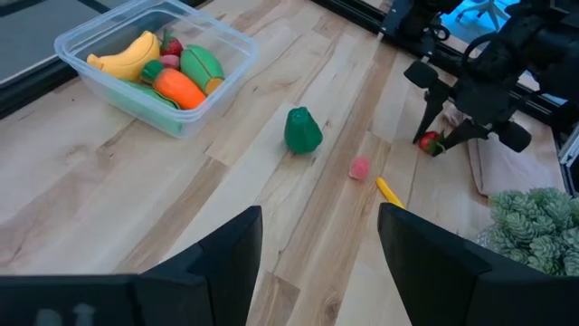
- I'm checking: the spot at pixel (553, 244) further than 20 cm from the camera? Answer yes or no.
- Yes
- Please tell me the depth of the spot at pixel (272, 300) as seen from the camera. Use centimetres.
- ~28.2 cm
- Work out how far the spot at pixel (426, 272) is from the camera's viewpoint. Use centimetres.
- ~7.4 cm
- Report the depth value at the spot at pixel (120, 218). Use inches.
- ~11.2 in
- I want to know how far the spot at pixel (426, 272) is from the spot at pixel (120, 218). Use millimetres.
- ~292 mm
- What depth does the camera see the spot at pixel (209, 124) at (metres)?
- ~0.378 m
